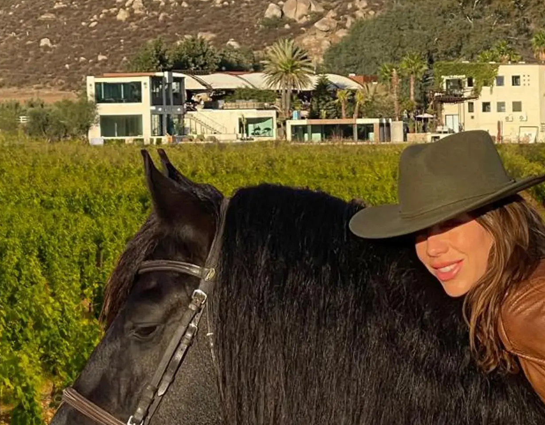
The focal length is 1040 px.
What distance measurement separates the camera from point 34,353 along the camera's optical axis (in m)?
12.4

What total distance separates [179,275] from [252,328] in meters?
0.21

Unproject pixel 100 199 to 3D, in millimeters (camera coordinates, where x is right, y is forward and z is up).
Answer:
(-5153, 31045, 391)

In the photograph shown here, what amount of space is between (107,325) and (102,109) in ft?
233

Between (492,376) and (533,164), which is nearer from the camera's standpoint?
(492,376)

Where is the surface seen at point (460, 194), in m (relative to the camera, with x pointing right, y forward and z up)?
(0.39, 2.16, 0.03)

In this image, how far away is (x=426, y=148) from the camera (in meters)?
2.27

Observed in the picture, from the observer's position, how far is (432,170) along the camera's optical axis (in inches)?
86.6

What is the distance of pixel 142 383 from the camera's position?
2299 millimetres

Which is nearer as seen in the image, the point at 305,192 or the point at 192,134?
the point at 305,192

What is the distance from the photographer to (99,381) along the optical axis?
7.57ft

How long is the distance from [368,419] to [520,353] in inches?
13.5

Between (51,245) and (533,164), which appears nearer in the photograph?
(51,245)

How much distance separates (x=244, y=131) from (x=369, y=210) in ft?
256

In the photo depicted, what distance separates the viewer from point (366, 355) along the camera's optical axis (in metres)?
2.19

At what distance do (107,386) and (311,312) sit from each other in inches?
19.4

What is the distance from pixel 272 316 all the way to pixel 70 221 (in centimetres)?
2332

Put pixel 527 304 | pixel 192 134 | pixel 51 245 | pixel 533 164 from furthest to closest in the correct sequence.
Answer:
pixel 192 134 → pixel 533 164 → pixel 51 245 → pixel 527 304

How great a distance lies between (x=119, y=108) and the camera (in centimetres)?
7276

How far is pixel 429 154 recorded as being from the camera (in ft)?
7.28

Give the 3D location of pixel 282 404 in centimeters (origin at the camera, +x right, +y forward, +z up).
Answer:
(2, 221, -41)

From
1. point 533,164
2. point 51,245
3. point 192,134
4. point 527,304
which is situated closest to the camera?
point 527,304

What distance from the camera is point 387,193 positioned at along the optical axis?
111ft
